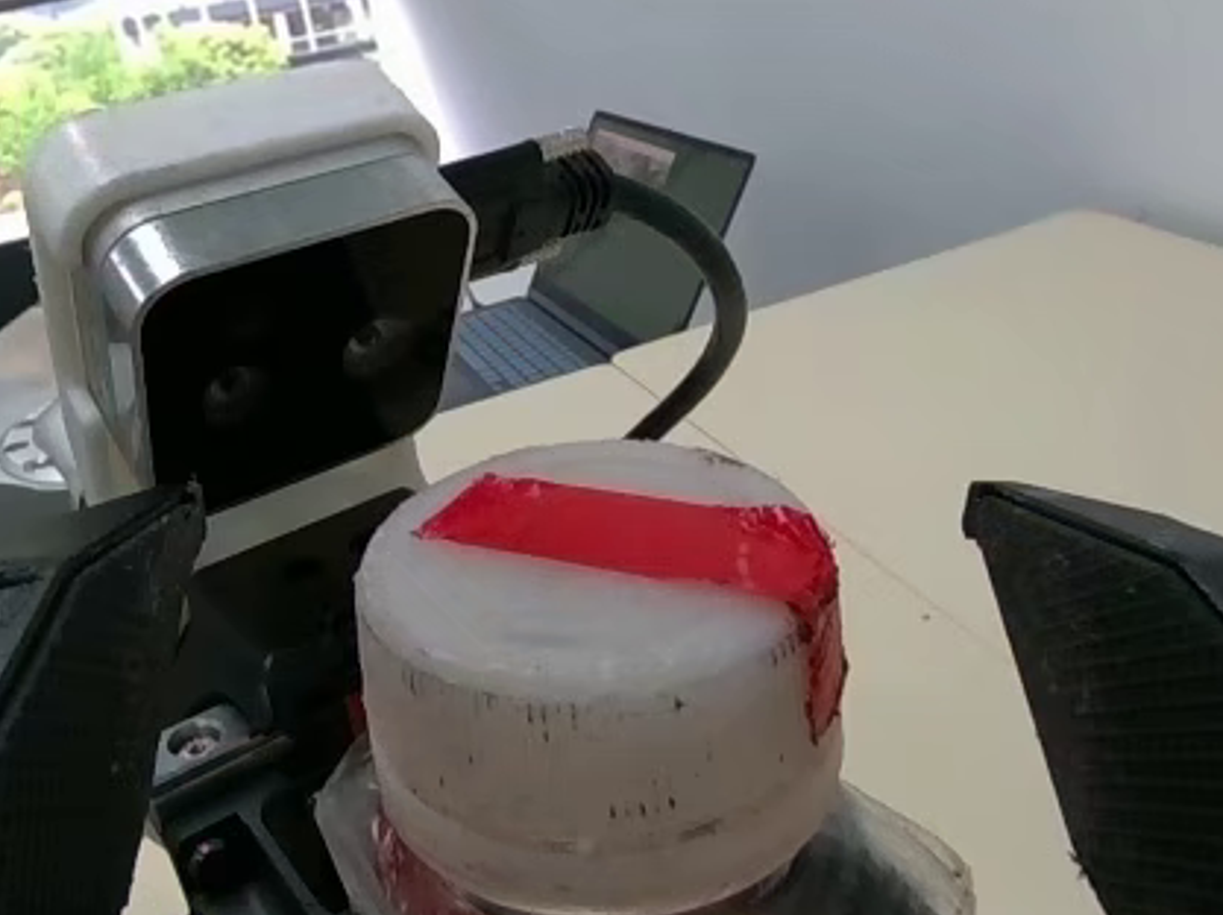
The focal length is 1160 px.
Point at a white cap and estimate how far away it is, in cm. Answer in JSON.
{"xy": [596, 758], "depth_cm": 7.8}
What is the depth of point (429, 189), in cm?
12.8
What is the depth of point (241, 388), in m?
0.126
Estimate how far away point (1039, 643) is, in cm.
9.0
